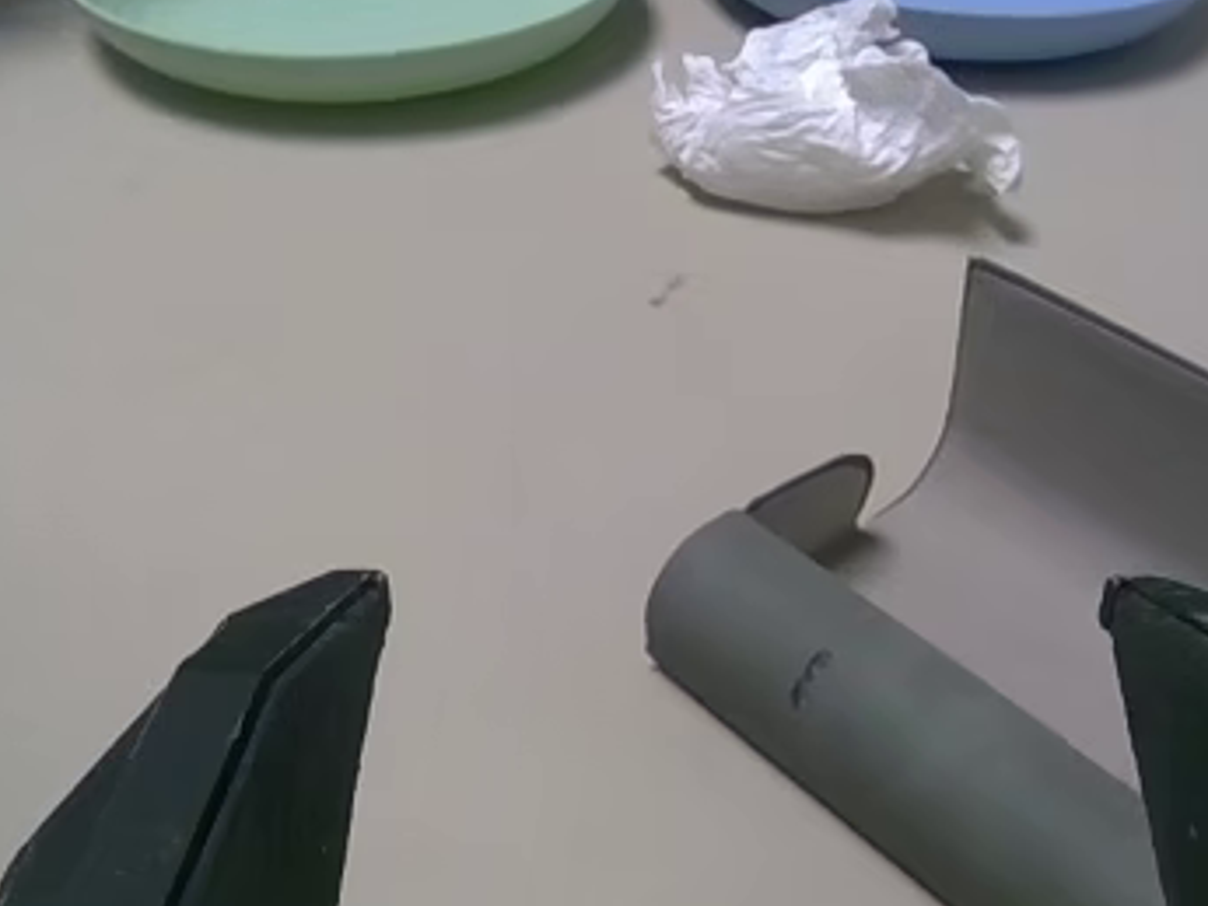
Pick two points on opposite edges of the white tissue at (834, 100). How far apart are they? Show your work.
Physical size ≈ 7.9 cm
Edges: (656, 120), (952, 87)
Size in the image = √((952 - 656)² + (120 - 87)²) = 298 px
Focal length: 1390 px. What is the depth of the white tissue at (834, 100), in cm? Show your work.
Distance = focal length × physical size / size in the image = 1390 × 7.9 / 298 = 36.8 cm
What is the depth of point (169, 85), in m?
0.42
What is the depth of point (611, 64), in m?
0.44
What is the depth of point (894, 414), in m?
0.31
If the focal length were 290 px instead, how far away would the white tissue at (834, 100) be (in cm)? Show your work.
Distance = focal length × physical size / size in the image = 290 × 7.9 / 298 = 7.7 cm
